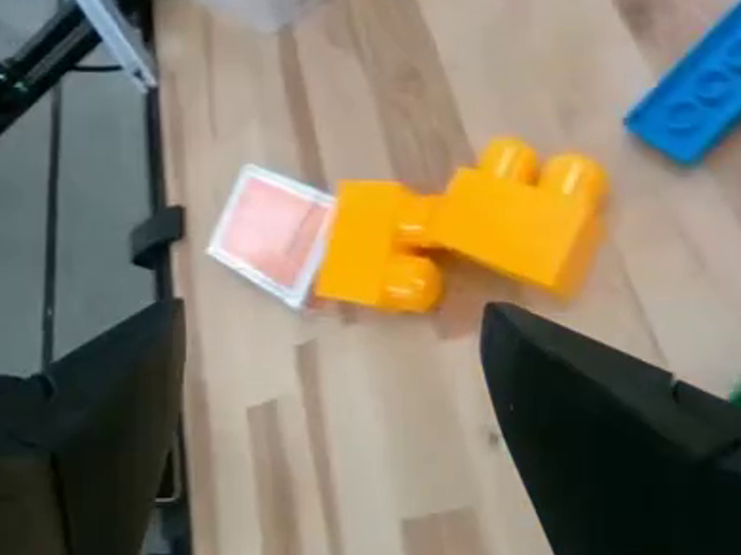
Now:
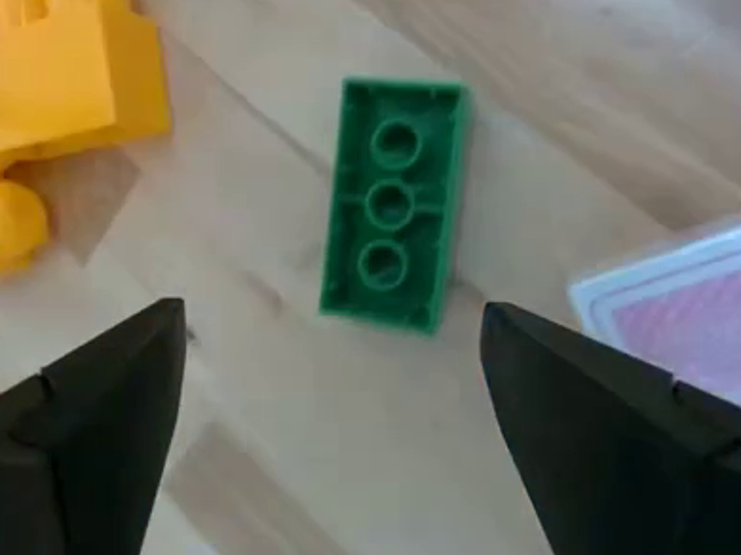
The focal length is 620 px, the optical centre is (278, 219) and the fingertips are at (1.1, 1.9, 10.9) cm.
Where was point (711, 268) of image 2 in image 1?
out of view
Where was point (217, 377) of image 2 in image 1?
[497, 473]
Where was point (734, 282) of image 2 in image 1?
out of view
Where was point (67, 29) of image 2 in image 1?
[549, 209]
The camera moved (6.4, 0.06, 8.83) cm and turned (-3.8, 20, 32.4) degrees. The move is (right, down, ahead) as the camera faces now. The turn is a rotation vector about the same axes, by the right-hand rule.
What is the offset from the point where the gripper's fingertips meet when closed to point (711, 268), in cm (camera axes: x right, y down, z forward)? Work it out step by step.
In image 1: out of view, so can't triangulate
Estimated depth: about 13.5 cm
Right of the camera = (x - centre x) * depth / focal length = (711 - 278) * 13.5 / 620 = 9.4 cm
Down from the camera = (y - centre y) * depth / focal length = (268 - 219) * 13.5 / 620 = 1.1 cm
Offset = (right, down, depth) - fingertips = (9.4, 1.1, 13.5) - (1.1, 1.9, 10.9) = (8.3, -0.8, 2.6) cm
Between the fingers? no
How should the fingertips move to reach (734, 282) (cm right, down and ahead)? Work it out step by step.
In image 1: out of view, so can't triangulate
Estimated depth: about 13.4 cm
Right of the camera = (x - centre x) * depth / focal length = (734 - 278) * 13.4 / 620 = 9.9 cm
Down from the camera = (y - centre y) * depth / focal length = (282 - 219) * 13.4 / 620 = 1.4 cm
Offset = (right, down, depth) - fingertips = (9.9, 1.4, 13.4) - (1.1, 1.9, 10.9) = (8.8, -0.5, 2.5) cm
Between the fingers? no
